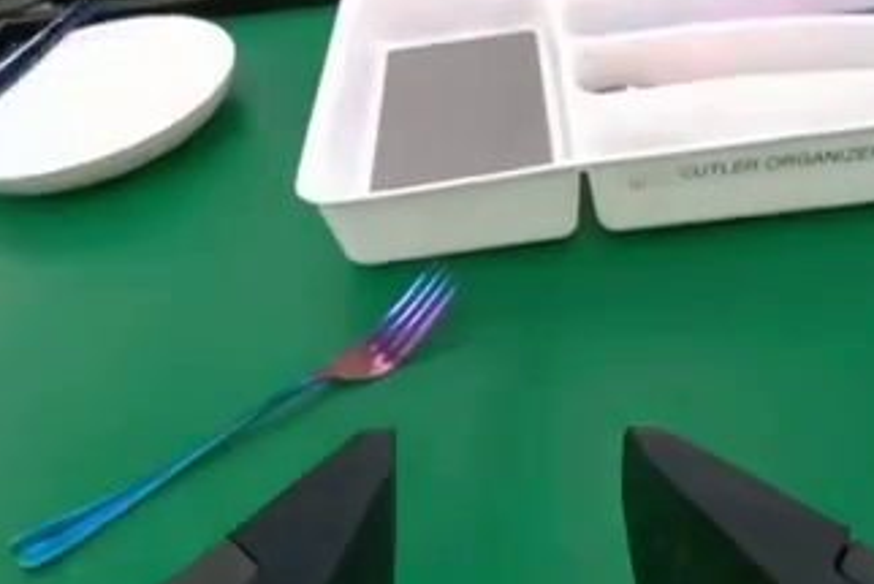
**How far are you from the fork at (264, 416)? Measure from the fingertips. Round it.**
That's about 27 centimetres.

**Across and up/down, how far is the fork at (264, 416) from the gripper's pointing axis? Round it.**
It's 8 centimetres to the left and 10 centimetres down.

